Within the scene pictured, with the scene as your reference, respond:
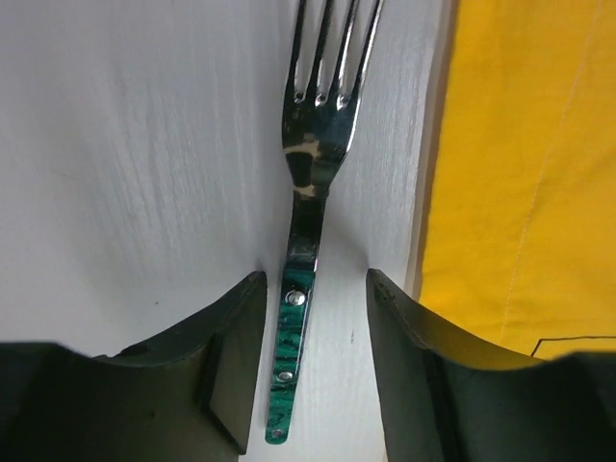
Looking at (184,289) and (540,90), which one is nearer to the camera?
(540,90)

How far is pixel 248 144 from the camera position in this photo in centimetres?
12.1

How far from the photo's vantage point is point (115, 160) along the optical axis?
120 mm

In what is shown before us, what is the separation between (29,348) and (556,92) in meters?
0.14

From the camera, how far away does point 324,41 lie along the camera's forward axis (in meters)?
0.11

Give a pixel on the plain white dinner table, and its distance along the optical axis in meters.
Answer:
[144, 173], 0.123 meters

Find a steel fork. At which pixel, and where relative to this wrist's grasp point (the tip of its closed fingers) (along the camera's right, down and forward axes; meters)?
[313, 164], offset (-0.001, -0.041, -0.028)

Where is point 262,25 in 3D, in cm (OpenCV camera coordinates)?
(-1.4, -5.8, 10.4)

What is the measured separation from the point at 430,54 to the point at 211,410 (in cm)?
11.0

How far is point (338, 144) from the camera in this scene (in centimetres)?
11.8

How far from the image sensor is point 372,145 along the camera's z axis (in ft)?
0.41

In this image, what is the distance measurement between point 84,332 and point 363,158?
0.438 feet

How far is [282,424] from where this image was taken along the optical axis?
18.2 centimetres

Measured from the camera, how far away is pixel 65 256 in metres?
0.14

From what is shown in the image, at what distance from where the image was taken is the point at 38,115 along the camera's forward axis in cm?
11.2

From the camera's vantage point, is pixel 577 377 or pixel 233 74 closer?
pixel 577 377

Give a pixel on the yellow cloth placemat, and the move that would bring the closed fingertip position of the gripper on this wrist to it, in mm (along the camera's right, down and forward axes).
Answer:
[520, 173], offset (73, -40, -17)

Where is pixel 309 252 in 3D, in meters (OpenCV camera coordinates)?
(-0.001, 0.008, 0.136)

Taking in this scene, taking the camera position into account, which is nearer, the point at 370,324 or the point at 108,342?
the point at 370,324

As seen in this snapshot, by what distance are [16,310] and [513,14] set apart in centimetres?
20.2
